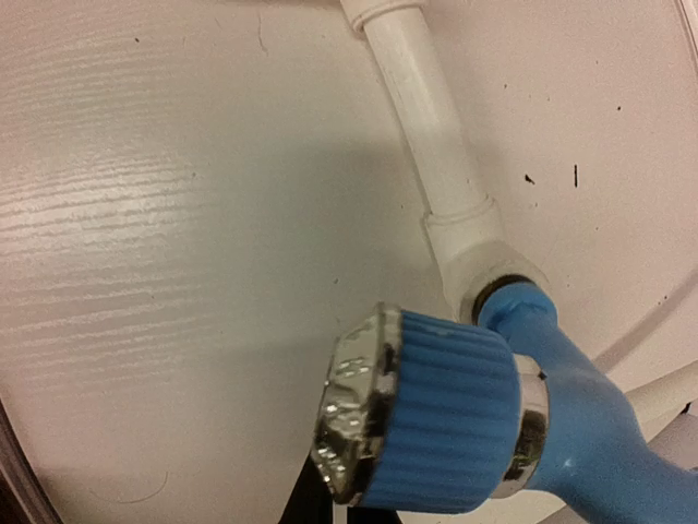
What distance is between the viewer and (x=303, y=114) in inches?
5.78

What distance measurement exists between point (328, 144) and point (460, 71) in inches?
3.15

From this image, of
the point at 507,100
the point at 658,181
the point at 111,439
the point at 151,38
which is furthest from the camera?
the point at 658,181

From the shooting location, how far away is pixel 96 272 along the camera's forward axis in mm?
132

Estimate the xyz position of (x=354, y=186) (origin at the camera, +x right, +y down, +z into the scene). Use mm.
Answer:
(6, -33, 159)

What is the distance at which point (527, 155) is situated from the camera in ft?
0.604

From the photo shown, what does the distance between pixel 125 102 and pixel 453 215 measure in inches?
5.79

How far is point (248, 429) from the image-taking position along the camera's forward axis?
0.538ft

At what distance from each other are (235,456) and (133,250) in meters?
0.110

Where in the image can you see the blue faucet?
[458,415]

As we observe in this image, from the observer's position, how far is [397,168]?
0.536 feet

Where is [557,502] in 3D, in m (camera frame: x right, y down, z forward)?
(0.211, 0.233, 0.272)

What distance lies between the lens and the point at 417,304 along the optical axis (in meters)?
0.179

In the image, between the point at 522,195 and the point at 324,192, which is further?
the point at 522,195

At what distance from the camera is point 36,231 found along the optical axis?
12.1 cm

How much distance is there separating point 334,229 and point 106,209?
96 mm

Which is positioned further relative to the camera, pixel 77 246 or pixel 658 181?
pixel 658 181

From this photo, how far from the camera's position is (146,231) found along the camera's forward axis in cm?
13.6
